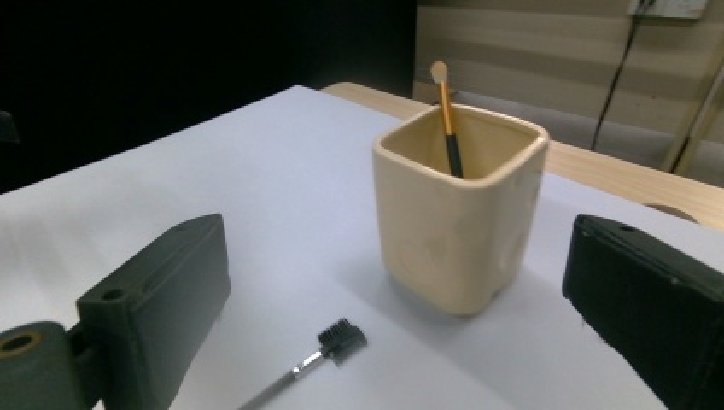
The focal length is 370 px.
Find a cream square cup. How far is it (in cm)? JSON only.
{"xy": [453, 221], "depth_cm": 19.1}
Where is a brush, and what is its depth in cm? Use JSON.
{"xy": [342, 339], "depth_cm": 24.0}
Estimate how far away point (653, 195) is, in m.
0.351
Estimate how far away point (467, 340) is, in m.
0.232
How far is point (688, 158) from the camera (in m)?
1.171
